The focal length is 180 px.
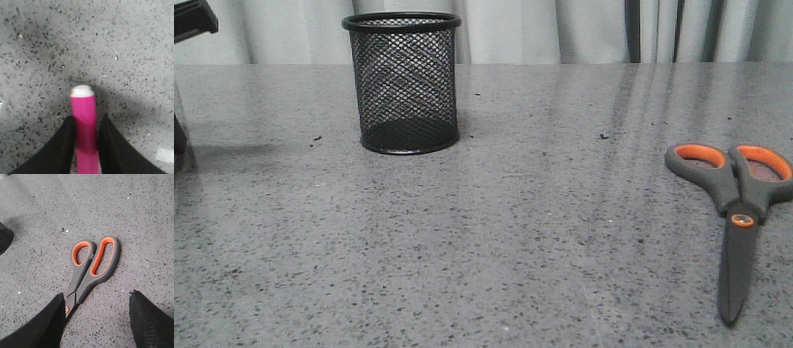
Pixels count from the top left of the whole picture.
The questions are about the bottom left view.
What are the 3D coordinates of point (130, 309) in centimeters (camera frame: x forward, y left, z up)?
(11.1, -2.8, -3.1)

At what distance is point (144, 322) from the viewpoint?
86mm

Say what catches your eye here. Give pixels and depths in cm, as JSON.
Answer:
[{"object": "scissors", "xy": [89, 268], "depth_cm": 24.3}]

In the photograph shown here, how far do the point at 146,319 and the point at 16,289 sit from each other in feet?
0.845

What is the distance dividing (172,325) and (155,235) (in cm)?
18.7

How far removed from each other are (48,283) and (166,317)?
21.7 cm

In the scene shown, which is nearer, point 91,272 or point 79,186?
point 91,272

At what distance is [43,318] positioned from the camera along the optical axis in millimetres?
84

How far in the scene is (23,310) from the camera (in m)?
0.268

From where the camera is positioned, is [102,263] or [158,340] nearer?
[158,340]

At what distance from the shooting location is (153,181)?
0.297m

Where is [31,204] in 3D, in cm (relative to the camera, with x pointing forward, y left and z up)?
(43.1, 13.2, 13.5)

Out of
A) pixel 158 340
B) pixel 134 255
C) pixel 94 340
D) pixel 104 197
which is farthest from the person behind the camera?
pixel 104 197

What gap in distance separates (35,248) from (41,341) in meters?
0.279

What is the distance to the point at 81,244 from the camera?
10.98 inches

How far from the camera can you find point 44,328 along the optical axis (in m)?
0.076

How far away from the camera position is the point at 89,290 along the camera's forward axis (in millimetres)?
237

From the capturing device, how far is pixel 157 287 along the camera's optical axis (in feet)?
0.659
